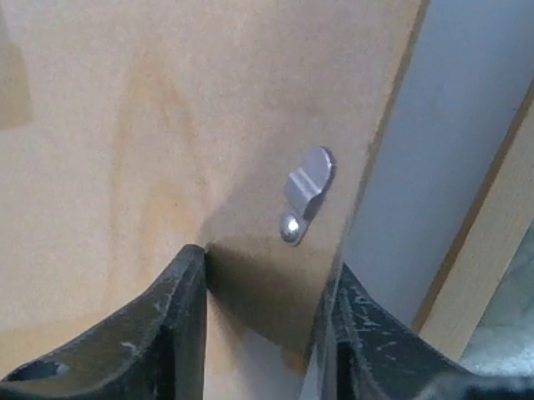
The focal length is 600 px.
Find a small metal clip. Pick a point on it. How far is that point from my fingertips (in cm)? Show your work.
Where the fingertips would meet: at (270, 258), depth ≈ 14.9 cm
Small metal clip: at (307, 185), depth ≈ 12.7 cm
Forward = object depth − fingertip depth = 12.7 − 14.9 = -2.2 cm
Right of the fingertips ≈ 0.9 cm
Down from the fingertips ≈ -1.8 cm
Distance = √(forward² + right² + down²) = √((-2.2)² + 0.9² + (-1.8)²) = 3.0 cm
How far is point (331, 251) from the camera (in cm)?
12.5
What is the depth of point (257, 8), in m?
0.130
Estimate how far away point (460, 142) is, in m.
0.200
